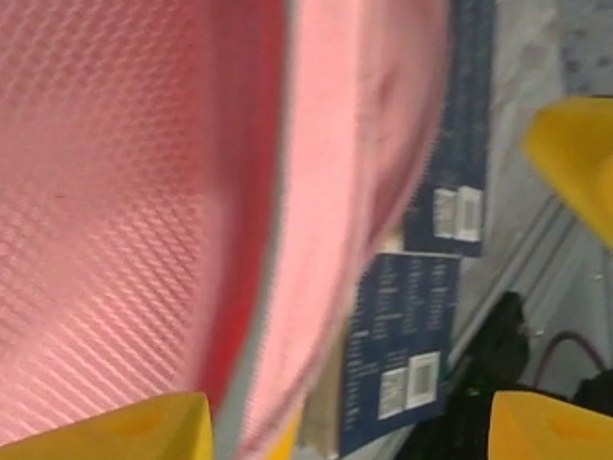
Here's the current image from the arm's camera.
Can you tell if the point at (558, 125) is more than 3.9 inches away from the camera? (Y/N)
Y
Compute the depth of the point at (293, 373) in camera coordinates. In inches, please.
6.5 inches
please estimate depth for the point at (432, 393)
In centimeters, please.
42.8 centimeters
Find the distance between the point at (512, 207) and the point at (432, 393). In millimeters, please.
161 millimeters
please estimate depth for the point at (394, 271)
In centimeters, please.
37.2 centimeters
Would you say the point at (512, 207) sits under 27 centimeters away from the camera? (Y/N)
N
